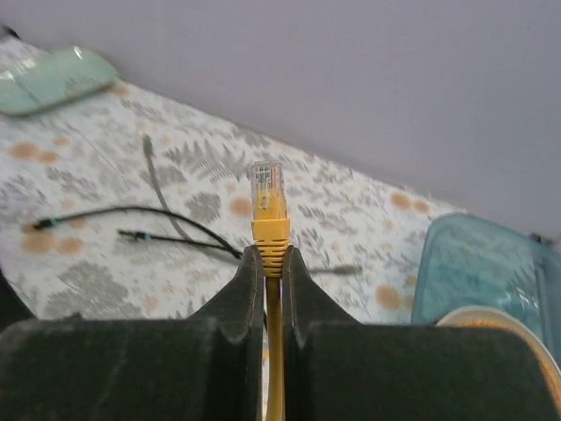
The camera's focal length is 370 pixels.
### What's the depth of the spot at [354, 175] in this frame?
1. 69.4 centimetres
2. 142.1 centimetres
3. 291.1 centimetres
1

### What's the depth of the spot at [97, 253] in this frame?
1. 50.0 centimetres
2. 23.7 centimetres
1

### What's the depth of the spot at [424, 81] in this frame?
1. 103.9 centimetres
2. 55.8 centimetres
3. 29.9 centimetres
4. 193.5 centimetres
2

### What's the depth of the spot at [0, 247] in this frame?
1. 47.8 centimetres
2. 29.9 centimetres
1

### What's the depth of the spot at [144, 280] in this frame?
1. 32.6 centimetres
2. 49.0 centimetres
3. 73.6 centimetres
2

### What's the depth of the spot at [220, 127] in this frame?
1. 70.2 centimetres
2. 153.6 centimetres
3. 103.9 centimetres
1

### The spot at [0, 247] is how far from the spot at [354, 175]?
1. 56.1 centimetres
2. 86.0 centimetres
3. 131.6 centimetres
1

